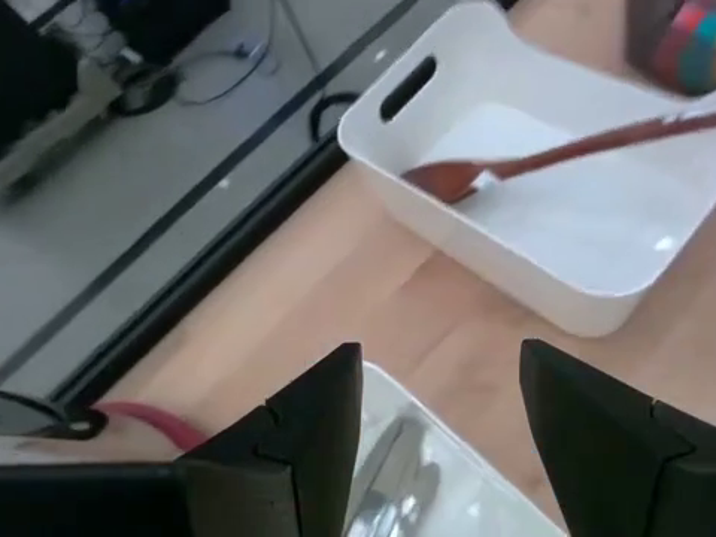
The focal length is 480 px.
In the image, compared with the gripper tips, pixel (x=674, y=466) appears lower.
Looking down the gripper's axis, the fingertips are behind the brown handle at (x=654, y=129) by 15.5 cm.
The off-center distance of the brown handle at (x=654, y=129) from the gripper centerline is 12.1 cm to the right.
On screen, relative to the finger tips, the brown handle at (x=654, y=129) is higher.
